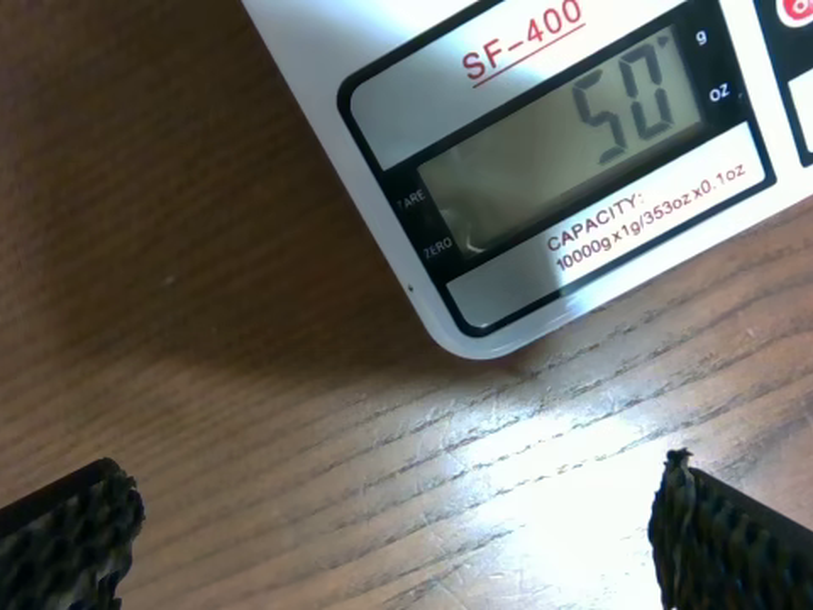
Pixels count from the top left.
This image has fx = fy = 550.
EE-frame vertical error the display near [583, 134]:
up: 5.6 cm
the display near [583, 134] forward distance from tips along the gripper's axis:
3.5 cm
sideways alignment to the display near [583, 134]:
right: 3.6 cm
